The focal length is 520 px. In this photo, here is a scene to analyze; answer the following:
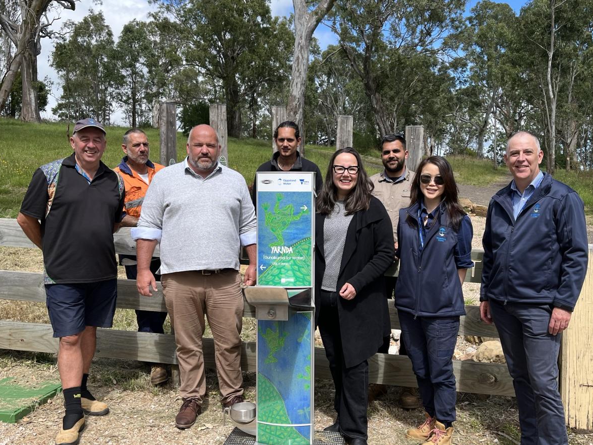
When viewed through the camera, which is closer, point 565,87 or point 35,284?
point 35,284

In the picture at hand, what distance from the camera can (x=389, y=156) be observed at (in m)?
4.07

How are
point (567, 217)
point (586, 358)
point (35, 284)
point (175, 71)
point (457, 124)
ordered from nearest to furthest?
point (567, 217) → point (586, 358) → point (35, 284) → point (175, 71) → point (457, 124)

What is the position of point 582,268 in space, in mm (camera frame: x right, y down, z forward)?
(1578, 251, 2831)

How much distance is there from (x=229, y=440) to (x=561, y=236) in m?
2.47

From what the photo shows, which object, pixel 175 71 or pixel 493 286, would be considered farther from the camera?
pixel 175 71

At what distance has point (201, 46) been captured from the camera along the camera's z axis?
34147 mm

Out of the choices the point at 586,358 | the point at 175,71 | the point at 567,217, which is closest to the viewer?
the point at 567,217

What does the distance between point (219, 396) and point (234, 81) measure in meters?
32.4

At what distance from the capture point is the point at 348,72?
1847 inches

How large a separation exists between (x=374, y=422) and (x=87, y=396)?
2.15 m

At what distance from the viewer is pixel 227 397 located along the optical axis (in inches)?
155

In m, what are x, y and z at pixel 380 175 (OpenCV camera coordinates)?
(0.69, -0.38, 4.25)

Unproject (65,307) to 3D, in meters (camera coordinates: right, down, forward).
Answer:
(-1.54, 0.57, 3.57)

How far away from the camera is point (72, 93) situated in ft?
170

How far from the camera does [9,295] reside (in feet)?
15.1

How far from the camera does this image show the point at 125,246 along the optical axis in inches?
173

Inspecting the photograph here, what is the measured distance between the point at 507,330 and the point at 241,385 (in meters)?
2.01

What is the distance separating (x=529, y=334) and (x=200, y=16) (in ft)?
121

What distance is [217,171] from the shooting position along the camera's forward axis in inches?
147

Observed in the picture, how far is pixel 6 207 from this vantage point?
1057cm

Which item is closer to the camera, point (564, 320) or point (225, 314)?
point (564, 320)

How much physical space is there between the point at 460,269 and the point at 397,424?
51.1 inches
